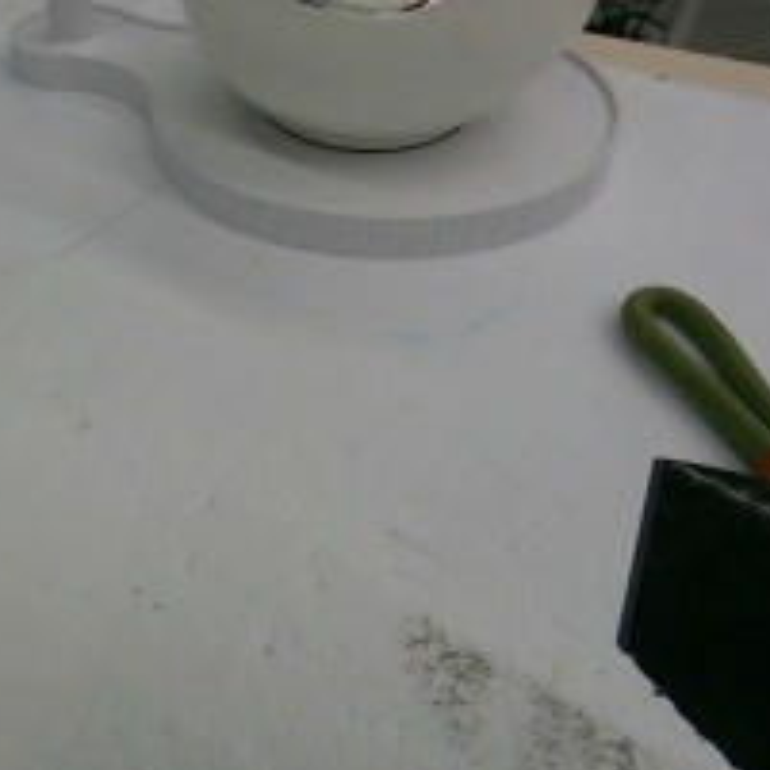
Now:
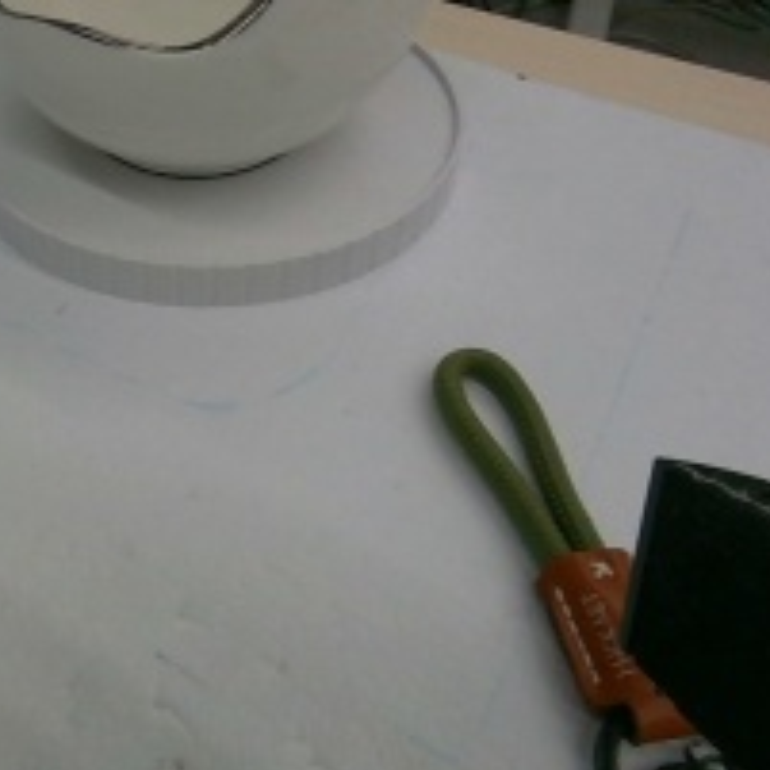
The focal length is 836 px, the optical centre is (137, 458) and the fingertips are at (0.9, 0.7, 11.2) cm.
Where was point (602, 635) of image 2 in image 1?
out of view
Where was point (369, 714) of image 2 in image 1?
[602, 584]
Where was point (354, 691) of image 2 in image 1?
[584, 565]
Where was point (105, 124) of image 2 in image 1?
[301, 93]
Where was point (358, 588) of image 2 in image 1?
[573, 482]
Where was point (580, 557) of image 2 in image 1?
out of view
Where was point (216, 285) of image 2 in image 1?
[405, 235]
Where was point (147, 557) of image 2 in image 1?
[367, 455]
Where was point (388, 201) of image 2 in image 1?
[560, 166]
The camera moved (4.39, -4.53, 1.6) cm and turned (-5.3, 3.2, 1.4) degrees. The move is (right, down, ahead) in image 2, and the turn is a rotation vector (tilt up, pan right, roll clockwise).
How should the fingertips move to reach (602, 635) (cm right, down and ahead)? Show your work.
Match in image 1: out of view, so can't triangulate
Depth ≈ 16.8 cm
Right of the camera = (x - centre x) × depth / focal length = (602 - 137) × 16.8 / 836 = 9.3 cm
Down from the camera = (y - centre y) × depth / focal length = (635 - 458) × 16.8 / 836 = 3.6 cm
From the fingertips = (right, down, depth) - fingertips = (9.3, 3.6, 16.8) - (0.9, 0.7, 11.2) = (8.4, 2.9, 5.6) cm
Between the fingers? no
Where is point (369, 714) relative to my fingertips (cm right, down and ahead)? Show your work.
Match in image 1: (602, 584)
Lens distortion: small
Corrected for the turn = (602, 584) rotated by (5.3, -3.2, -1.4) degrees = (541, 493)
Shift in y = 493 - 714 = -221 px
Pixels from centre = 493 - 458 = 35 px
Depth = (focal length × move down - pixels from centre × move ahead) / shift = (836 × (-4.53) - 35 × 1.6) / (-221) = (-3787.08 - 56) / (-221) = -3843.08 / (-221) = 17.4 cm
Right of the camera = (x - centre x) × depth / focal length = (369 - 137) × 17.4 / 836 = 4.8 cm
Down from the camera = (y - centre y) × depth / focal length = (714 - 458) × 17.4 / 836 = 5.3 cm
From the fingertips = (right, down, depth) - fingertips = (4.8, 5.3, 17.4) - (0.9, 0.7, 11.2) = (3.9, 4.6, 6.2) cm
Between the fingers? no
